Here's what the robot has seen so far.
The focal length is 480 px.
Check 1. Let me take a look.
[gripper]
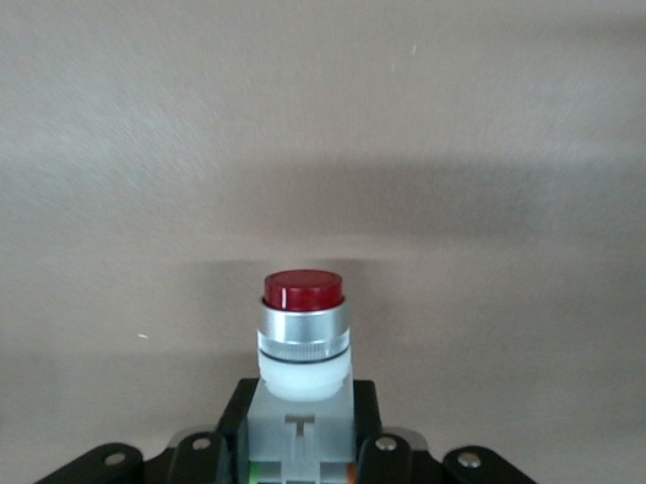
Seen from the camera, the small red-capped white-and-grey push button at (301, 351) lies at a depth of 13.6 centimeters.
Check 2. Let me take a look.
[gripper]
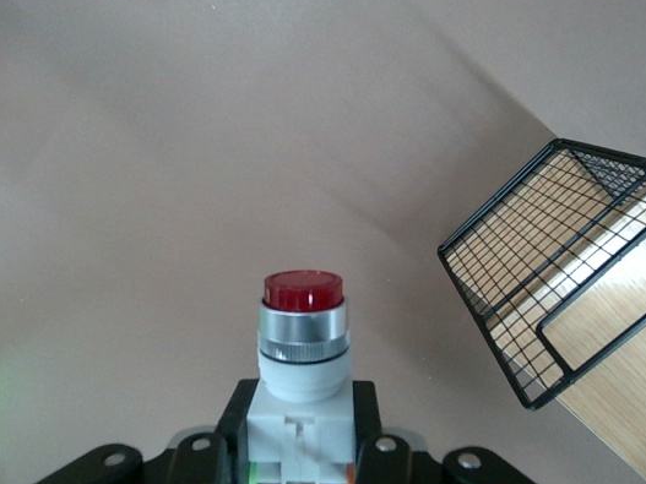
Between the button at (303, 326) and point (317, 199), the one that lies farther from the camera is point (317, 199).
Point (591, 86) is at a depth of 42.5 centimeters.
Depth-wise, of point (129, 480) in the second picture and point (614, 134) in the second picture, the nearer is point (129, 480) in the second picture.
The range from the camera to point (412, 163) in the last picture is 45.5 centimeters.
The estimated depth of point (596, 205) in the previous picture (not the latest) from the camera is 18.5 centimeters.
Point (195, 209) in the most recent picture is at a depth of 48.1 centimeters.
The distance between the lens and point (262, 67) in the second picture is 43.6 centimeters.
